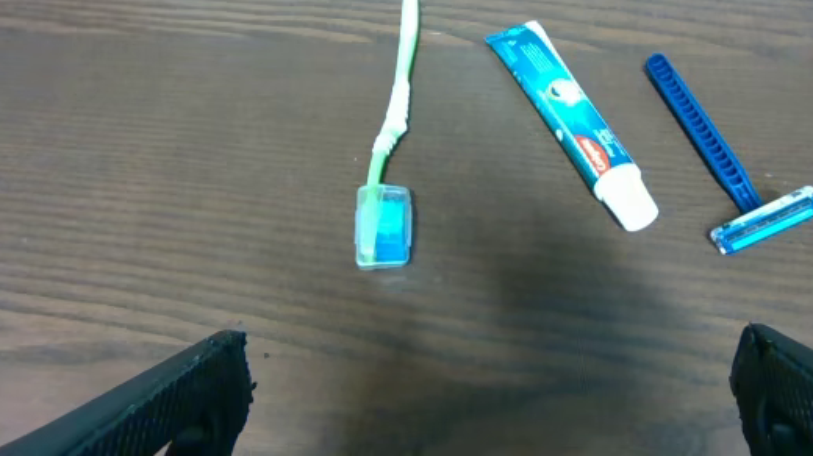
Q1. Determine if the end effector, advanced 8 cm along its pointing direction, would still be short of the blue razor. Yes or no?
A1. Yes

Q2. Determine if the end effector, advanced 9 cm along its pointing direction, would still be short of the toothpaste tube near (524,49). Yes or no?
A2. Yes

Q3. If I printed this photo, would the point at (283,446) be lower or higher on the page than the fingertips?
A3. In the photo, the point at (283,446) appears lower than the fingertips.

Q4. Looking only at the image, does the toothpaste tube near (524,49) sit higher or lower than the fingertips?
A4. In the image, the toothpaste tube near (524,49) appears higher than the fingertips.

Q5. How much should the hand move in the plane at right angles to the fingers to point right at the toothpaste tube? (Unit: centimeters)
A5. 2.4 cm to the right and 1.4 cm up, then it's aligned.

